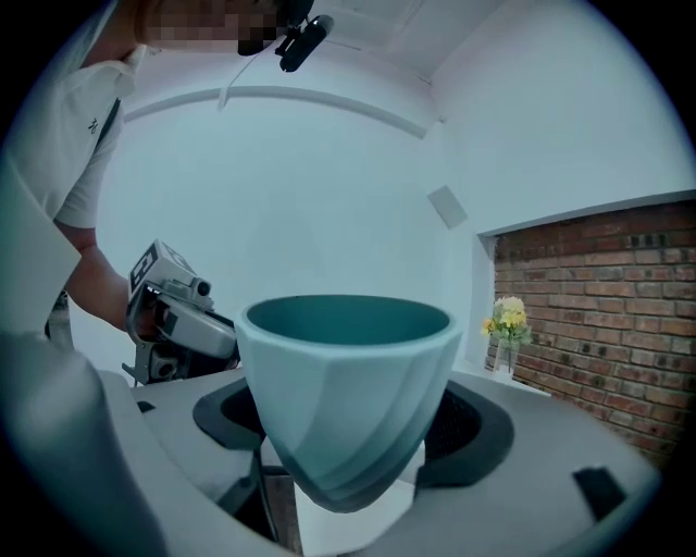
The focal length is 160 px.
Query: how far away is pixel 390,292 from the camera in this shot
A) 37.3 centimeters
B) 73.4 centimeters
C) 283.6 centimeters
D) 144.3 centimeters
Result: B) 73.4 centimeters
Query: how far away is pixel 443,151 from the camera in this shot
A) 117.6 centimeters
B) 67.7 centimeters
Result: B) 67.7 centimeters
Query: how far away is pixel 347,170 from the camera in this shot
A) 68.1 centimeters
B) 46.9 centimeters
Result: A) 68.1 centimeters
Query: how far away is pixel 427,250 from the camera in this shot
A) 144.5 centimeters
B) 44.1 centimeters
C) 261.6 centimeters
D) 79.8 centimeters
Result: D) 79.8 centimeters
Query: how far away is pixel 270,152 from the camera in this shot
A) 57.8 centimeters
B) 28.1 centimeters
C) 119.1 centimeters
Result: A) 57.8 centimeters
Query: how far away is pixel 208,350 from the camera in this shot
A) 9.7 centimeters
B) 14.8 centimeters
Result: A) 9.7 centimeters
